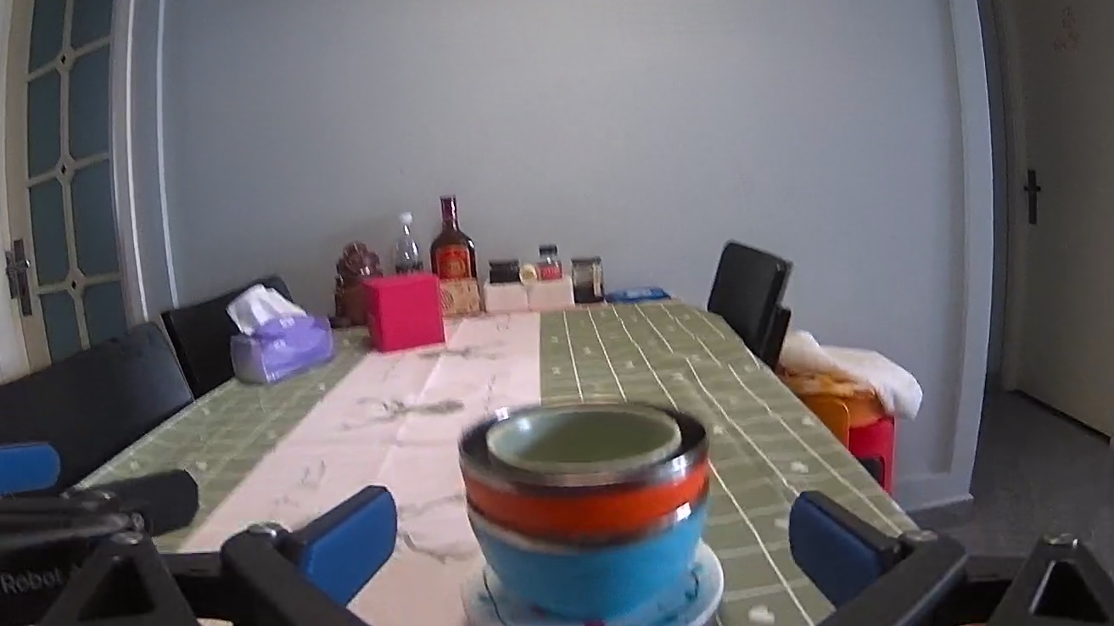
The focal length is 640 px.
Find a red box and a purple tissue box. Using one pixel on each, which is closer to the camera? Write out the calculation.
Red box: at (404, 318), depth ≈ 105.3 cm
Purple tissue box: at (282, 349), depth ≈ 91.4 cm
Compare the depths: 91.4 < 105.3
Answer: purple tissue box
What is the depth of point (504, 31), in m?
1.31
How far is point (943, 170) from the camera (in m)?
1.44
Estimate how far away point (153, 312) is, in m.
1.39
